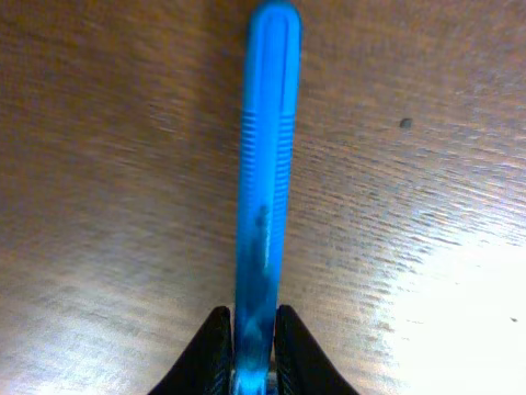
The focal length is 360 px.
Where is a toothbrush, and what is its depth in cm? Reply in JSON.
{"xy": [271, 88], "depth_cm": 7.3}
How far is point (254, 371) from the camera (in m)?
0.091
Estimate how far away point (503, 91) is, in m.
0.077
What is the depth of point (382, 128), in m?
0.081
